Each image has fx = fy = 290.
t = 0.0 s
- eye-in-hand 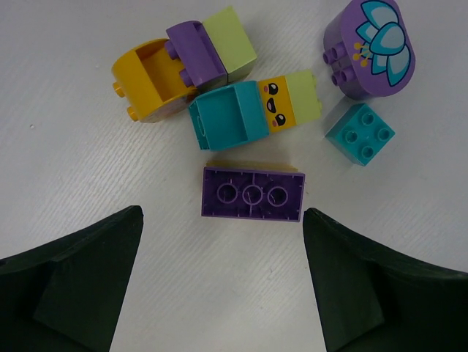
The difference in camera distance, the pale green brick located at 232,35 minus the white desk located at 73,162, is -5.8cm.
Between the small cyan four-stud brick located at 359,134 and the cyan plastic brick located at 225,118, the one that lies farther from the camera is the small cyan four-stud brick.
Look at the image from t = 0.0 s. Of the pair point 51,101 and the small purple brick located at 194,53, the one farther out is point 51,101.
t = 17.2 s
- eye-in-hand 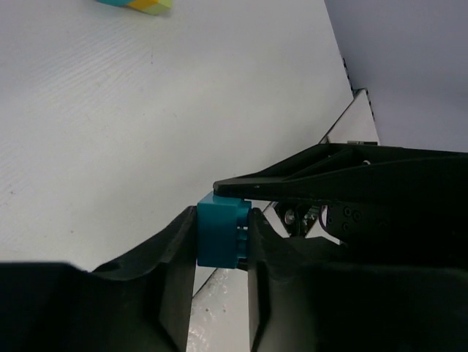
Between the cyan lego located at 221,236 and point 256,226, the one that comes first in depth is point 256,226.
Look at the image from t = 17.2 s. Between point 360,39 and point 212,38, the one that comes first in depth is point 212,38.
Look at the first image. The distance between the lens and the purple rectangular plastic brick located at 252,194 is 18.4cm.
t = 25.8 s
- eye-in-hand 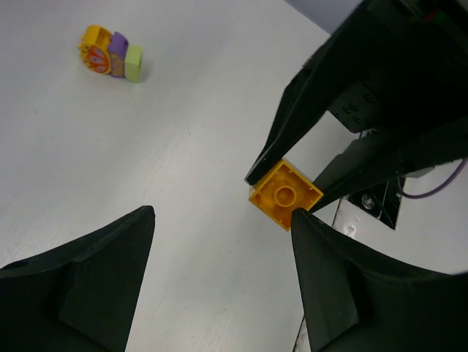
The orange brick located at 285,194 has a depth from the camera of 17.3cm.
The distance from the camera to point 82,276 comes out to 8.0cm.
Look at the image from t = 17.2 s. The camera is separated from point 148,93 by 34.4cm.
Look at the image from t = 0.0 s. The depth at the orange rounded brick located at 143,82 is 14.6cm.
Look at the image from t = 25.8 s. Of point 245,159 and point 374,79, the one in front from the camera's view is point 374,79.
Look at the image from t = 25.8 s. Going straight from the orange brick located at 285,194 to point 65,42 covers 42.9cm.
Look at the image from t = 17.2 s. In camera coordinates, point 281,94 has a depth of 49.4cm.
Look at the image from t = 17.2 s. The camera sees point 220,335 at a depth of 46.0cm.
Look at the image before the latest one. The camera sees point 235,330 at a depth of 48.1cm.
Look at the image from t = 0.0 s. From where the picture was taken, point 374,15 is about 17.0cm away.
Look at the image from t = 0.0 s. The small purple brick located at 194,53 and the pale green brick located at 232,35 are 2.7cm apart.
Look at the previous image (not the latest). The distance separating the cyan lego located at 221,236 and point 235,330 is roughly 41.3cm.
